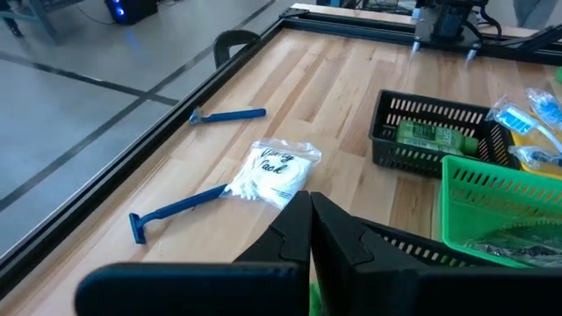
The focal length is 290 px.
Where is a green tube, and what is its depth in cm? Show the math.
Location: (443, 140)
Opposite edges: (398, 130), (477, 147)
Size in the image = sqrt((477 - 398)**2 + (147 - 130)**2) = 81 px
Actual size ~ 9.9 cm
Distance from the camera = focal length * actual size / size in the image = 290 * 9.9 / 81 = 35.4 cm
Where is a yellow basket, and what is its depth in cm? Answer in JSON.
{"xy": [533, 140], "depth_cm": 30.9}
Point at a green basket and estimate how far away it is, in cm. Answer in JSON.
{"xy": [498, 197], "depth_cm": 30.3}
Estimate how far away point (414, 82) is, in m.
0.52
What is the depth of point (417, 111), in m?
0.40
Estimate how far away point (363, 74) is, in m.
0.54
